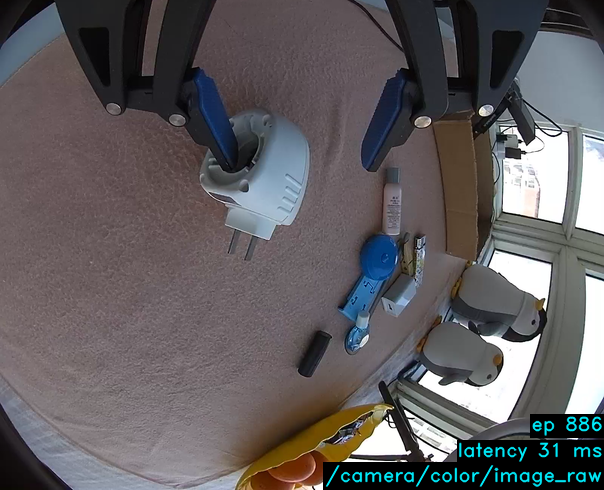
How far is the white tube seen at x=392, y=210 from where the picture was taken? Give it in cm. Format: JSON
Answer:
{"value_cm": 23.1}
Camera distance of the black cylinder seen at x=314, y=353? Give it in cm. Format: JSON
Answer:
{"value_cm": 21.0}
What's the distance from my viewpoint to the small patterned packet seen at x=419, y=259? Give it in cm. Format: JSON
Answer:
{"value_cm": 30.0}
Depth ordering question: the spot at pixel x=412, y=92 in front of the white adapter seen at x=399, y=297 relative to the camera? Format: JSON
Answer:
{"value": true}
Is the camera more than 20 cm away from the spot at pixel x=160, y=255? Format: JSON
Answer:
{"value": false}
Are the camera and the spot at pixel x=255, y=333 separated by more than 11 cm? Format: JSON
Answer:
{"value": true}
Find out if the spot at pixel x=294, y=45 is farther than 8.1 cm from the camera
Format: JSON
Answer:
{"value": true}
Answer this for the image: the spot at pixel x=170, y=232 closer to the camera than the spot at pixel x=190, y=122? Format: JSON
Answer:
{"value": false}
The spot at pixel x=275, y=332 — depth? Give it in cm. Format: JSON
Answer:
{"value_cm": 19.3}
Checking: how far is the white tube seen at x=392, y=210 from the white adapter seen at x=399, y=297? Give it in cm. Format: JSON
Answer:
{"value_cm": 11.2}
